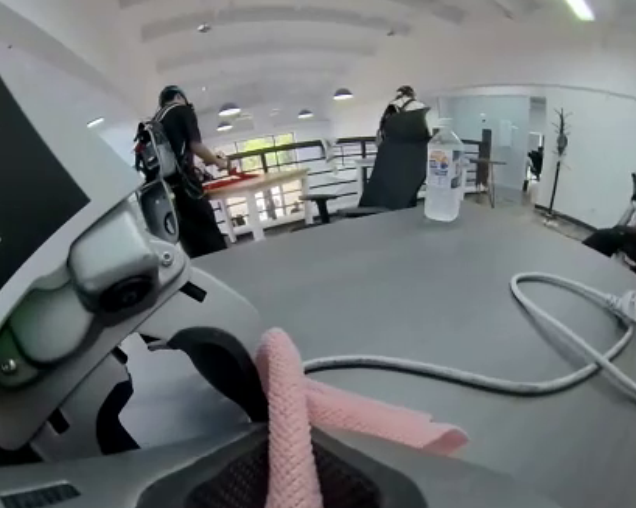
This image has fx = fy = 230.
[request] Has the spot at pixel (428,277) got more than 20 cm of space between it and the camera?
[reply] yes
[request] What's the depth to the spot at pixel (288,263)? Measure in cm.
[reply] 35.2 cm
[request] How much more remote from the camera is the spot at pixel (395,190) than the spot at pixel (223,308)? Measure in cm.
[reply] 115.0 cm
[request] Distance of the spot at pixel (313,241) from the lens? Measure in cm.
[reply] 42.6 cm
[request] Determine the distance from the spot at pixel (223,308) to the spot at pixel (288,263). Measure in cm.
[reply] 25.1 cm
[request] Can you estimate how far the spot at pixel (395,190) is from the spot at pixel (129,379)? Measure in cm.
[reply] 134.0 cm
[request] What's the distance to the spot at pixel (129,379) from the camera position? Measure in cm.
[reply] 6.4 cm
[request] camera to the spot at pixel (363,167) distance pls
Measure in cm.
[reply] 280.4 cm
